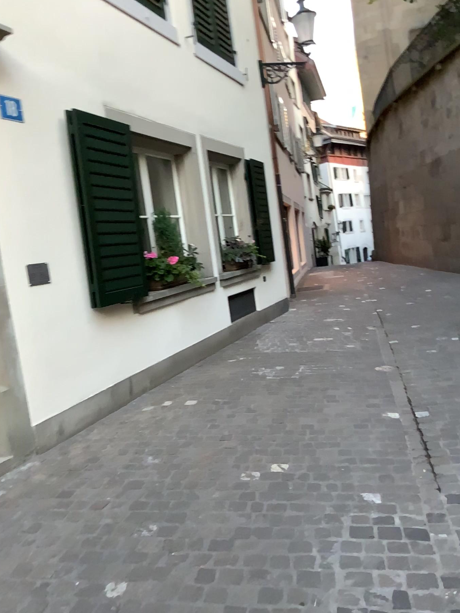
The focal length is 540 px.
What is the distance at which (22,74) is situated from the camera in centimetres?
376

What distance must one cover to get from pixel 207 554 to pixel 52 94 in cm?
339

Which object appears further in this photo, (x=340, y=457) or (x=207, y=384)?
(x=207, y=384)

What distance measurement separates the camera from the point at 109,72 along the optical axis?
4799 millimetres

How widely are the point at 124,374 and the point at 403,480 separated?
8.70 feet

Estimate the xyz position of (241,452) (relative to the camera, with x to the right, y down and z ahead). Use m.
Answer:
(0.07, 0.91, 3.35)

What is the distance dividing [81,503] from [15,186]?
6.86 ft

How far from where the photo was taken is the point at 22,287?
362 centimetres

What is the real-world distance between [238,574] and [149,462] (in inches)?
48.9

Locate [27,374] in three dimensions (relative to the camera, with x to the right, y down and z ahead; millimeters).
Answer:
(-1351, 452, 3602)

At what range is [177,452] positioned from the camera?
3429mm

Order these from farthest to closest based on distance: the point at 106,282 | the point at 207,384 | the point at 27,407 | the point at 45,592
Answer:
the point at 207,384 → the point at 106,282 → the point at 27,407 → the point at 45,592

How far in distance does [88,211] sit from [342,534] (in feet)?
9.89

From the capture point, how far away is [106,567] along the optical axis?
2.31 m

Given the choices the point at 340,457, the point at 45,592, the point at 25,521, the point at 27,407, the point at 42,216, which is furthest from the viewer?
the point at 42,216

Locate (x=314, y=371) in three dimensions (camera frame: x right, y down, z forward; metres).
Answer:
(0.78, 0.60, 4.96)

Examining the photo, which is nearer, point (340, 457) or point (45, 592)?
point (45, 592)

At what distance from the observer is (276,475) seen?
9.88 ft

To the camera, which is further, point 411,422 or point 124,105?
point 124,105

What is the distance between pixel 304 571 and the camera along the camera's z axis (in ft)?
7.12

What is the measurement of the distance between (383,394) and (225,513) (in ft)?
6.52

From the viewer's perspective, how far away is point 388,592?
201 cm

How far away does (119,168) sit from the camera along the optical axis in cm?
463
